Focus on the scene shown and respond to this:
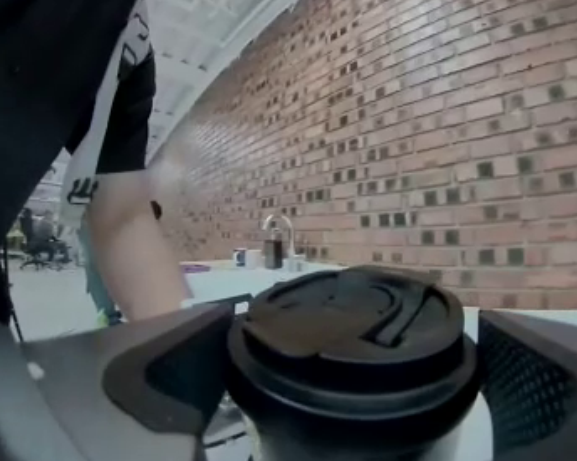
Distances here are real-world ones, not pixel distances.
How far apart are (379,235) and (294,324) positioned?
0.79m

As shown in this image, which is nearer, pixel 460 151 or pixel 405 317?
pixel 405 317

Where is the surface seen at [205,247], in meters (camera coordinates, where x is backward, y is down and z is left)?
(-2.220, 0.148, 0.706)

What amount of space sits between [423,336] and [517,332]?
35mm

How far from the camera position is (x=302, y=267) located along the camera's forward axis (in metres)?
1.09

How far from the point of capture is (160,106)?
3.67m

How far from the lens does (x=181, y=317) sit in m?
0.10

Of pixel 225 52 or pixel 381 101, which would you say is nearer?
pixel 381 101

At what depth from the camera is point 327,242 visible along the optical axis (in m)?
1.04

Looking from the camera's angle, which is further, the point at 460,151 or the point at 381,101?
the point at 381,101

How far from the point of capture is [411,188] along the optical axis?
2.370ft

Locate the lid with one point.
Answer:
(344, 344)

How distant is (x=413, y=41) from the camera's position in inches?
26.40

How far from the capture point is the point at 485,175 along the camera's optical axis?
1.749ft

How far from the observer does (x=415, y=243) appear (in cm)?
72.1

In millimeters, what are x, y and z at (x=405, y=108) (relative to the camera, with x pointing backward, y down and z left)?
(-722, -410, -378)

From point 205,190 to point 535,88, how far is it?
2.30 meters

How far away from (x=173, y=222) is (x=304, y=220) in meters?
2.57
